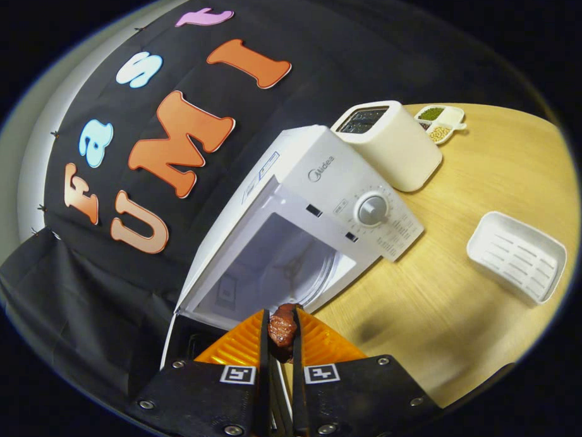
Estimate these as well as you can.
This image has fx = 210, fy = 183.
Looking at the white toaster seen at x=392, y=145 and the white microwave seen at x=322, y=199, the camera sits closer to the white microwave.
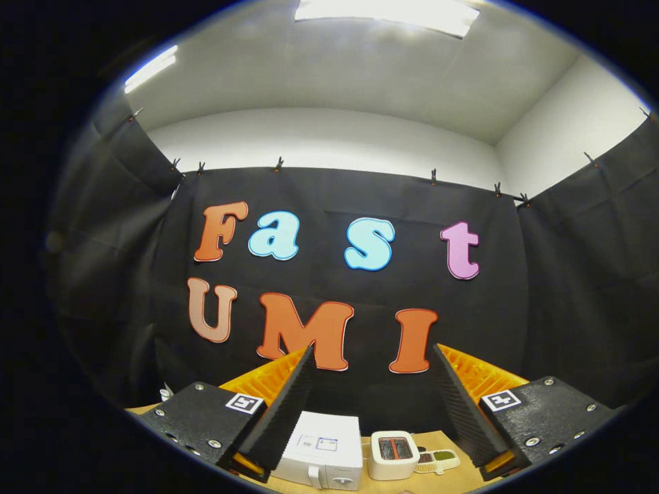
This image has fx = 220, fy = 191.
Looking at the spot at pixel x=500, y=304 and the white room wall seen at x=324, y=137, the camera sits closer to the spot at pixel x=500, y=304.
